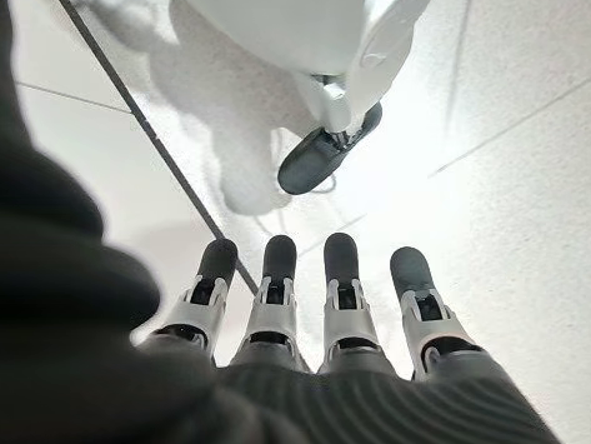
measured depth of the surface at 500,353:
57.1 cm
the surface at 352,170 depth estimate:
56.3 cm
the surface at 369,225 camera distance:
57.0 cm
the surface at 352,170 to the surface at 585,339 dist:
41.8 cm
measured depth of the surface at 269,201:
57.9 cm
d(the surface at 320,222, the surface at 284,186):
7.7 cm
camera range to the surface at 585,339:
55.3 cm
